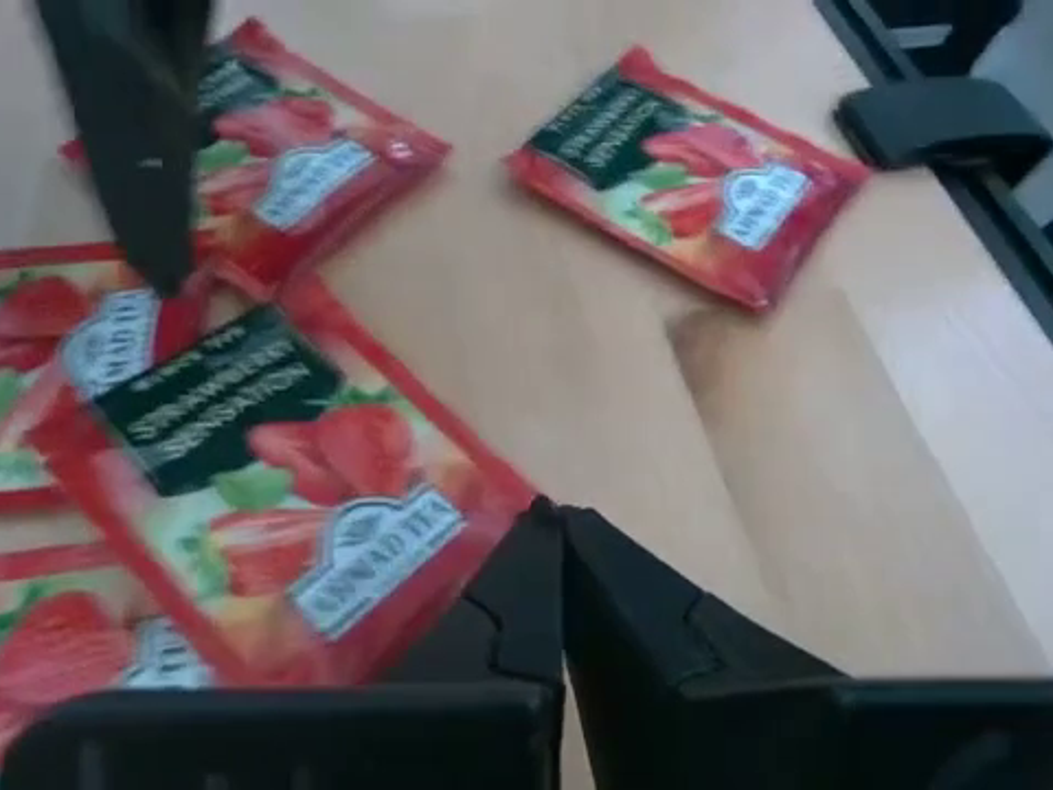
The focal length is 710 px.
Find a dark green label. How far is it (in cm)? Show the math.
Pixel: (251, 376)
Edge pixels: (132, 453), (314, 351)
Apparent size = √((314 − 132)² + (453 − 351)²) = 209 px
Actual size ≈ 3.9 cm
Distance = focal length × actual size ÷ apparent size = 710 × 3.9 ÷ 209 = 13.2 cm
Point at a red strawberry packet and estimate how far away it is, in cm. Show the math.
Pixel: (689, 178)
Edge pixels: (567, 106), (813, 243)
Apparent size = √((813 − 567)² + (243 − 106)²) = 282 px
Actual size ≈ 7.3 cm
Distance = focal length × actual size ÷ apparent size = 710 × 7.3 ÷ 282 = 18.4 cm
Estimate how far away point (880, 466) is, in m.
0.15
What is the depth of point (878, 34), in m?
0.22
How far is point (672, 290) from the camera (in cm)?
16.7
